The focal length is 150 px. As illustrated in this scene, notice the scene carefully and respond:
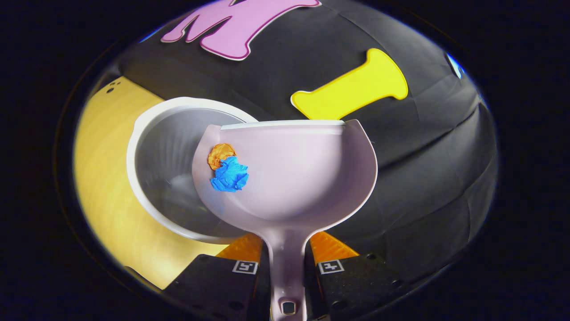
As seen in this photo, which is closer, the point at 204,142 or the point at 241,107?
the point at 204,142

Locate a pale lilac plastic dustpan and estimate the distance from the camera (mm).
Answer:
[290, 173], 161 mm

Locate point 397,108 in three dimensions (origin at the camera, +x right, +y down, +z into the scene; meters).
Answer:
(0.300, -0.169, 0.264)

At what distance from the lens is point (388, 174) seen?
455 millimetres

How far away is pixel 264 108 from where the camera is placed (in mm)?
333

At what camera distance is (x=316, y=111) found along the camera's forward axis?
321 millimetres

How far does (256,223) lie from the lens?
0.412 ft

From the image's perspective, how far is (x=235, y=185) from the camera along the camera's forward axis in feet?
0.497

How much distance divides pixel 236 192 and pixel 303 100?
0.273m

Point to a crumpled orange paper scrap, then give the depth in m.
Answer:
(220,154), 0.162 m

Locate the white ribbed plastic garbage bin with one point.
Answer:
(167, 173)

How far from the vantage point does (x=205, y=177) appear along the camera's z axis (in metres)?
0.141

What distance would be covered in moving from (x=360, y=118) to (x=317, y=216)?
313mm

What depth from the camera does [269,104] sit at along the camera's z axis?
0.322 metres

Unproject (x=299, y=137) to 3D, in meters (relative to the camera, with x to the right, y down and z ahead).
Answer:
(0.017, -0.036, 0.169)

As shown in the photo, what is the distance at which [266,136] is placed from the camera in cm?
17.1

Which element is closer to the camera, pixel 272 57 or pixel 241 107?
pixel 272 57

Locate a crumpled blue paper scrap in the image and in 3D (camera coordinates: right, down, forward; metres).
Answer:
[230, 175], at (-0.063, 0.014, 0.153)

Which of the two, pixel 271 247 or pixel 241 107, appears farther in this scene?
pixel 241 107

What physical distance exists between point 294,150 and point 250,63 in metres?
0.258

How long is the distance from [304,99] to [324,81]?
0.228 ft
